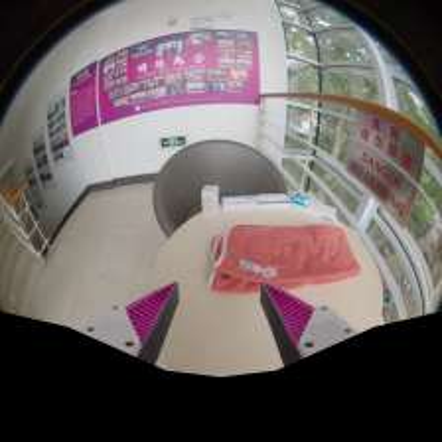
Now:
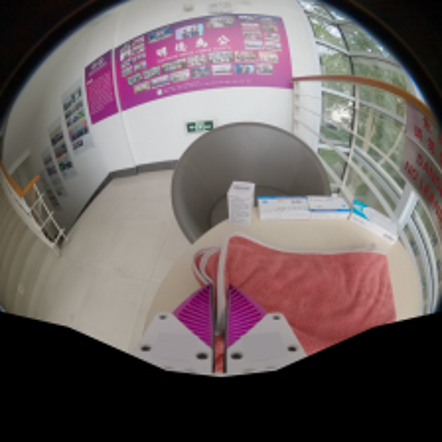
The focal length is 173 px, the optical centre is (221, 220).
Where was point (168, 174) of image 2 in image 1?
[143, 187]
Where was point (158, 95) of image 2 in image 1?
[136, 111]
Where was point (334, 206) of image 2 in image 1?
[278, 199]
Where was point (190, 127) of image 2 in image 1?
[164, 142]
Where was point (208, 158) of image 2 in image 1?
[182, 171]
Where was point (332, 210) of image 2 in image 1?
[276, 202]
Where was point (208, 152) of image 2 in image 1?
[182, 166]
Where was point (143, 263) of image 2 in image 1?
[125, 268]
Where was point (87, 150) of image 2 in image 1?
[67, 163]
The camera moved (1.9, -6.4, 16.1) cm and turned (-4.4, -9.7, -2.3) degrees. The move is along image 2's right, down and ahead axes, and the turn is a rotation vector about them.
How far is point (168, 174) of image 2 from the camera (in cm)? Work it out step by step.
Same point in image 1: (143, 187)
Lens distortion: too large to triangulate
Depth by eye ~ 224.7 cm
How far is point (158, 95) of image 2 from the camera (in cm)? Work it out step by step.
Same point in image 1: (136, 111)
Lens distortion: too large to triangulate
Depth by eye ~ 161.6 cm
